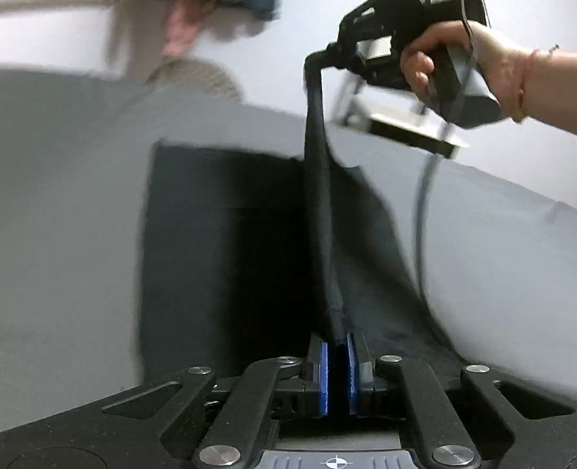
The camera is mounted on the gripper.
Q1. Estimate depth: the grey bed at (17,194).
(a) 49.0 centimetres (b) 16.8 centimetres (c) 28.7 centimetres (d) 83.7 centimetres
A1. (c) 28.7 centimetres

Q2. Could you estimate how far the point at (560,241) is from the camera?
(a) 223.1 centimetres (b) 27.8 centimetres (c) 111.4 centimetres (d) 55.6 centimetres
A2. (d) 55.6 centimetres

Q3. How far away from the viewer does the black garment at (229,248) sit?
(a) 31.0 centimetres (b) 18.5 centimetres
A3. (a) 31.0 centimetres

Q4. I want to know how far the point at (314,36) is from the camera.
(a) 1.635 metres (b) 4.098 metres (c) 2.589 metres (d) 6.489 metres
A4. (a) 1.635 metres

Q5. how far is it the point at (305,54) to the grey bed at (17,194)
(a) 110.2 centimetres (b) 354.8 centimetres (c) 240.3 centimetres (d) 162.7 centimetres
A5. (d) 162.7 centimetres

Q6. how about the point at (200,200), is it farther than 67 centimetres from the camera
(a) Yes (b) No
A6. (b) No

